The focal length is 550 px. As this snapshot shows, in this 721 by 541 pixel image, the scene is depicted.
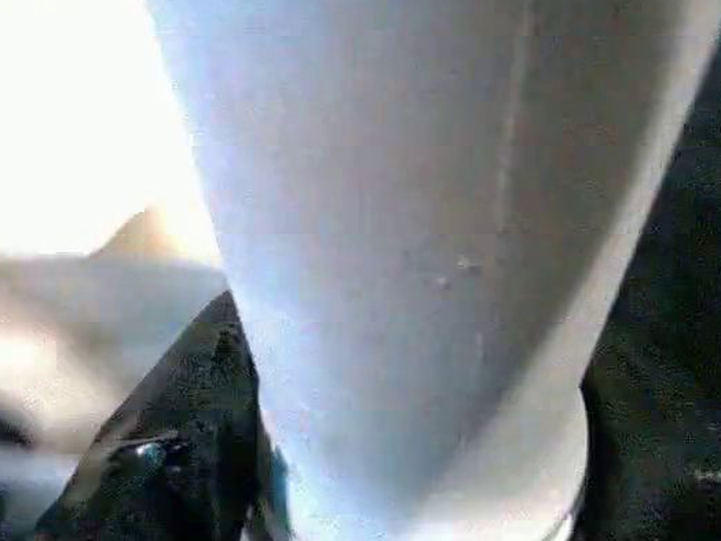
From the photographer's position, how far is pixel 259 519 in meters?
0.084

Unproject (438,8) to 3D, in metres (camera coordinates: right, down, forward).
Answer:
(0.005, -0.017, 0.036)

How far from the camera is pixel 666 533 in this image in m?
0.064

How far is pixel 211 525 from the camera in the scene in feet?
0.238

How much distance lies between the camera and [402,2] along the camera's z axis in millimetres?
36

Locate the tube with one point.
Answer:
(434, 222)

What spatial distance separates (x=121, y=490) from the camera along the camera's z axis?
6.1 cm

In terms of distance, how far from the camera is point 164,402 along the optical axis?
7.1cm

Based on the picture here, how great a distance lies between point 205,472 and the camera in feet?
0.228

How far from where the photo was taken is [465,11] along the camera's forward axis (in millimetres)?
36
